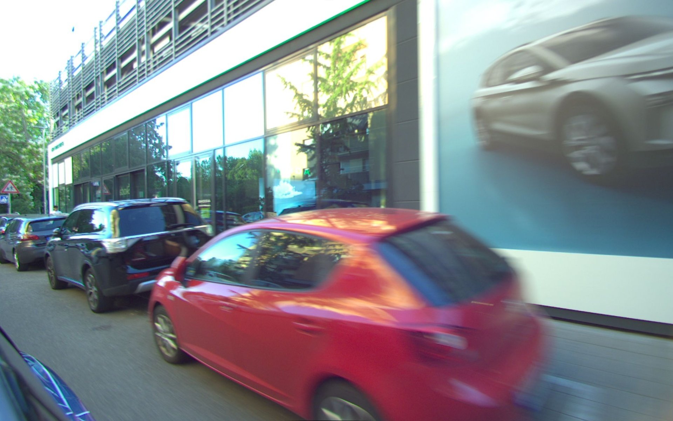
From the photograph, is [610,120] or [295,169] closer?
[610,120]

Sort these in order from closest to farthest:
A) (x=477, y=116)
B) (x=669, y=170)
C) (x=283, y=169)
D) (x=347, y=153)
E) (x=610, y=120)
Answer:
1. (x=669, y=170)
2. (x=610, y=120)
3. (x=477, y=116)
4. (x=347, y=153)
5. (x=283, y=169)

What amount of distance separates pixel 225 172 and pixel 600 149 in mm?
7868

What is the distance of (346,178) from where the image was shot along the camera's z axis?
25249 mm

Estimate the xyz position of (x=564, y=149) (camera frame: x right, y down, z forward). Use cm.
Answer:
(271, -67, 406)

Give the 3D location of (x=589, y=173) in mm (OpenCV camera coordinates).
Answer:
(2887, -384, 3914)

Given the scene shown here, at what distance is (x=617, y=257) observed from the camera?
3680 mm

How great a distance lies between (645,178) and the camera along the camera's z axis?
3.60 meters

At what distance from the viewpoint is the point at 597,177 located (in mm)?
3868

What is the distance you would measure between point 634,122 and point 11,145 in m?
40.2

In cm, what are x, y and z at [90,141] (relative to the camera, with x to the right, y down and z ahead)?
(-1168, -320, 1698)

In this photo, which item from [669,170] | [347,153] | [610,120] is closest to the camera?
[669,170]

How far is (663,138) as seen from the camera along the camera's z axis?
3.52 meters

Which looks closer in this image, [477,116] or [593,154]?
[593,154]

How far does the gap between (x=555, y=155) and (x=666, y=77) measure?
3.82ft

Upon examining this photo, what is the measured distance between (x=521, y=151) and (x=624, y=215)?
1.24 metres

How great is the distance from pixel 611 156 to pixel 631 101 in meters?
0.56

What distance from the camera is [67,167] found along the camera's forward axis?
2024 centimetres

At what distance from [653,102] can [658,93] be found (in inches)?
4.0

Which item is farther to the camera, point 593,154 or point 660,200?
point 593,154

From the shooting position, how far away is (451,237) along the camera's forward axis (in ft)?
6.92

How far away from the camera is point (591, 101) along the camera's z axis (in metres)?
3.86

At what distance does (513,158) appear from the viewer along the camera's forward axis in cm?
443
